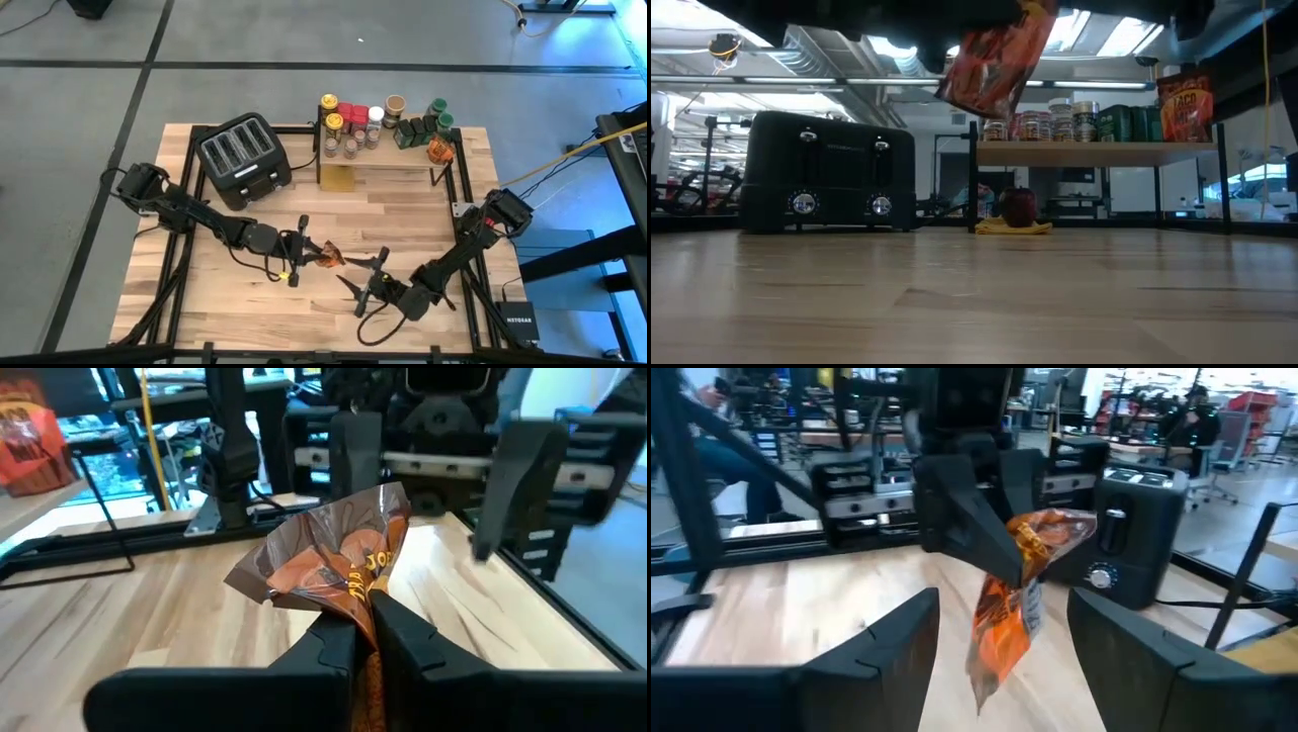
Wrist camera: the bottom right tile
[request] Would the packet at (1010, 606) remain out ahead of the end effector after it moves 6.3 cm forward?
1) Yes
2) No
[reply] 2) No
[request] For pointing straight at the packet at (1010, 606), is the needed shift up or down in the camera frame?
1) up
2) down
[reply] 2) down
